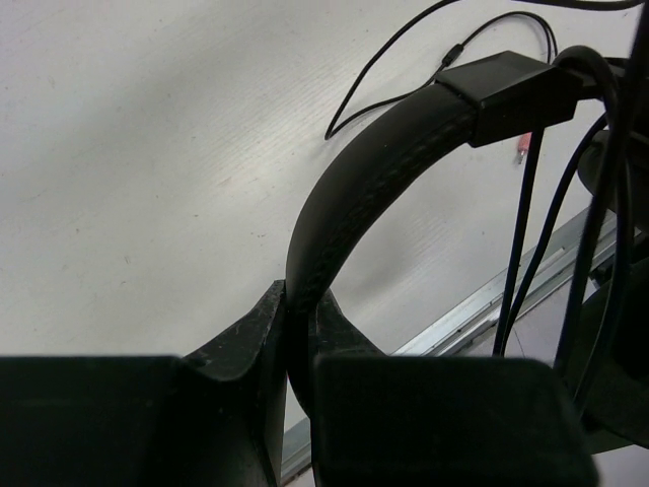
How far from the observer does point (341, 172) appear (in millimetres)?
103

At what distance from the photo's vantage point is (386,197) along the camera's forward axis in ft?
0.306

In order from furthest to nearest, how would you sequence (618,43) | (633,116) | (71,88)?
(618,43)
(71,88)
(633,116)

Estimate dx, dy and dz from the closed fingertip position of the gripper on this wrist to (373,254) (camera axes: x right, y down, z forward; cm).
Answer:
(5.6, -1.1, 20.5)

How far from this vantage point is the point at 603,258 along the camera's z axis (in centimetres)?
37.6

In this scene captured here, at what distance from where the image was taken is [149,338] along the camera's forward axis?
334 millimetres

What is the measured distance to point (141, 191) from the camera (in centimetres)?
32.5

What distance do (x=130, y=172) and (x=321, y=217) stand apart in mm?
274

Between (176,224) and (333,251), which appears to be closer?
(333,251)

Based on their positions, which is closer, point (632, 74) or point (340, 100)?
point (632, 74)

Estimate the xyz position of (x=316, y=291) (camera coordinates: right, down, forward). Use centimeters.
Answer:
(0.0, 1.2, 10.5)

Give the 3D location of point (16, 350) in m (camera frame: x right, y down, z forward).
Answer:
(-0.245, 0.084, 0.322)

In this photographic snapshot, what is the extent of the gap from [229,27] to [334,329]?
0.314m

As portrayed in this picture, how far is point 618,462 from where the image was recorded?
40.0cm

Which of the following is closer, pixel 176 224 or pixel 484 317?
pixel 176 224

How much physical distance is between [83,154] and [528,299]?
0.414m

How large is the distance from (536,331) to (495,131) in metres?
0.351

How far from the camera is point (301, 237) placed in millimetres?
110

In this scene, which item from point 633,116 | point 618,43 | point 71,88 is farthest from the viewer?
point 618,43

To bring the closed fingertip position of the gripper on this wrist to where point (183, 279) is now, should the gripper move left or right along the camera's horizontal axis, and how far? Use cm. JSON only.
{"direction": "left", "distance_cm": 10.7}

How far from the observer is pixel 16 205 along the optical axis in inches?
12.35

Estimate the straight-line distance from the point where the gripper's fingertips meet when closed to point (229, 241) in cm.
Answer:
20.1

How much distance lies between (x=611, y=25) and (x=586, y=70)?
15.20 inches

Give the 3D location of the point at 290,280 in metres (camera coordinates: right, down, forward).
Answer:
(-0.007, 0.009, 0.111)

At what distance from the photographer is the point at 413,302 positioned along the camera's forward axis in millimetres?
362

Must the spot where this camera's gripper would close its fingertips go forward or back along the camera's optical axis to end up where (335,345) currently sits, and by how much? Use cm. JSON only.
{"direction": "back", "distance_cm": 6.4}

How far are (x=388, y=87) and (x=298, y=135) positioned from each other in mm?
90
